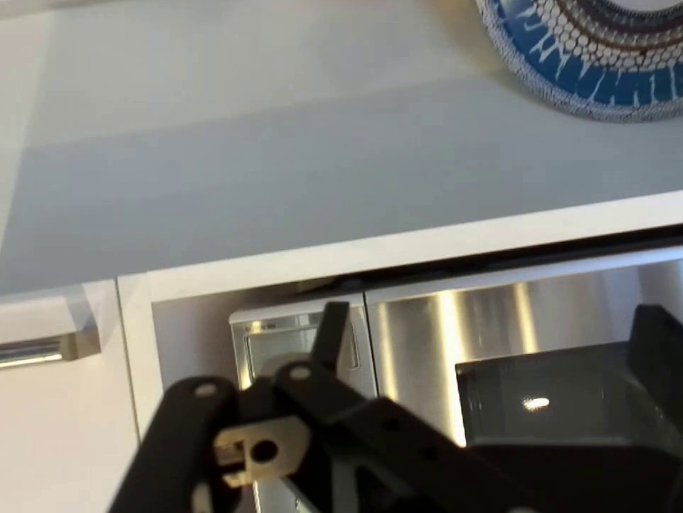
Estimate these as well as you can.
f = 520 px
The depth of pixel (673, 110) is 637 mm.
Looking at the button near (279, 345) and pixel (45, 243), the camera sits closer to the button near (279, 345).
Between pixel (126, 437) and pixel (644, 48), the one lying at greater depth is pixel (644, 48).
